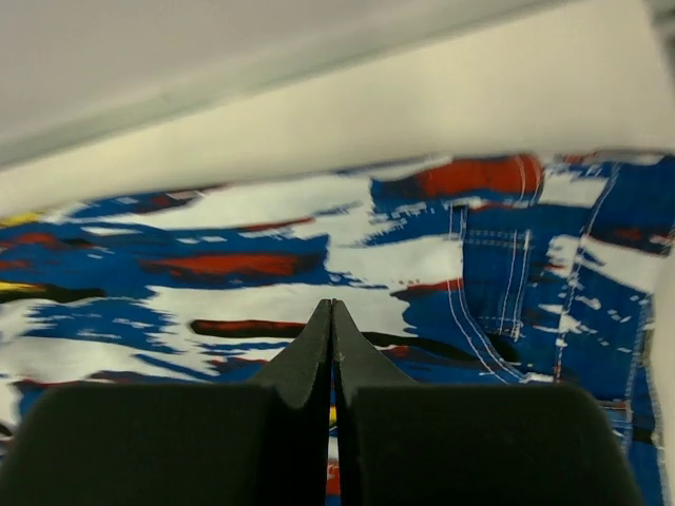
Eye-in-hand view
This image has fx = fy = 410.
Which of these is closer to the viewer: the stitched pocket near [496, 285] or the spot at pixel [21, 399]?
stitched pocket near [496, 285]

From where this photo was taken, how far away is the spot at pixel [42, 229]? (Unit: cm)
32

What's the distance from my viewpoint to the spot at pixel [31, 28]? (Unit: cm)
26

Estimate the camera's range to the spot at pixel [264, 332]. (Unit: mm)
265

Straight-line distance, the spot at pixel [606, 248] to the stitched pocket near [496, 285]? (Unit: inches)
3

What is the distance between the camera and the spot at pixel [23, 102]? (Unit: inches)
13

